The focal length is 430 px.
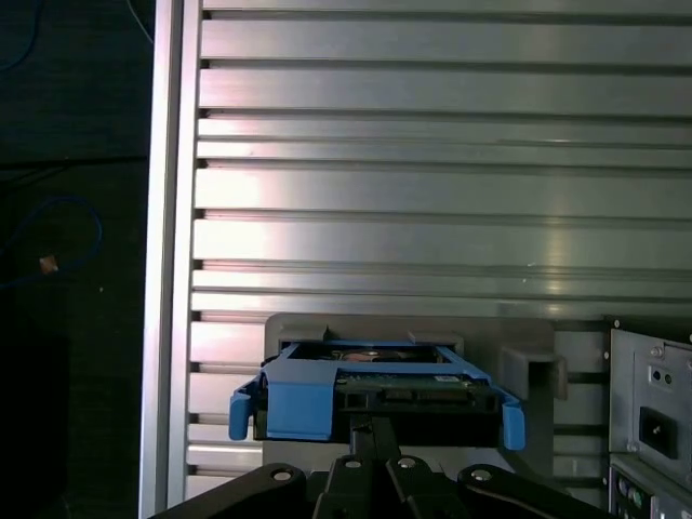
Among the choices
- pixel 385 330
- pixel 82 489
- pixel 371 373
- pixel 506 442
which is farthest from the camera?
pixel 82 489

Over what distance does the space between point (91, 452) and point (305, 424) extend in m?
1.246

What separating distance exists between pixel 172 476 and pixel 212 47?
1.107 feet

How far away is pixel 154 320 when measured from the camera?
33.0cm

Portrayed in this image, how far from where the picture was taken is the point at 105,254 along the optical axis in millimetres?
1147

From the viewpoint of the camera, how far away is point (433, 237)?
0.328 m

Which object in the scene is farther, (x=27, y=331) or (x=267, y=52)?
(x=27, y=331)

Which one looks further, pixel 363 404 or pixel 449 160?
pixel 449 160

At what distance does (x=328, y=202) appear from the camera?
331 mm

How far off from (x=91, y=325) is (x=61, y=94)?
2.114 feet

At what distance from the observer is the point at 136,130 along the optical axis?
1.157m

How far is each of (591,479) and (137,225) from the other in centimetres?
114.5

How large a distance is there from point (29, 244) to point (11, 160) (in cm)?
24.2

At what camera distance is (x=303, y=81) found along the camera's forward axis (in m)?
0.333

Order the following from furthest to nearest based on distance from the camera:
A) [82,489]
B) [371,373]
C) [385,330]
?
1. [82,489]
2. [385,330]
3. [371,373]

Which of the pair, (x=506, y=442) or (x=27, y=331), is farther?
(x=27, y=331)

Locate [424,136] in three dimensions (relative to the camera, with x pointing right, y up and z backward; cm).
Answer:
(6.0, 9.9, -33.0)

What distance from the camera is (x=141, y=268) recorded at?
1140 mm

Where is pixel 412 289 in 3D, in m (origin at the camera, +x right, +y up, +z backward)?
(0.051, -0.019, -0.328)

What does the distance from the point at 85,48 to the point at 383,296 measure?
4.223 feet

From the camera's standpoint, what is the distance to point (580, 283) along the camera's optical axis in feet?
1.068

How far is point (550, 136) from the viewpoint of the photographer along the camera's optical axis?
0.328 metres

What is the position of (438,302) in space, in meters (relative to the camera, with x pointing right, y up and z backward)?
(0.070, -0.029, -0.327)
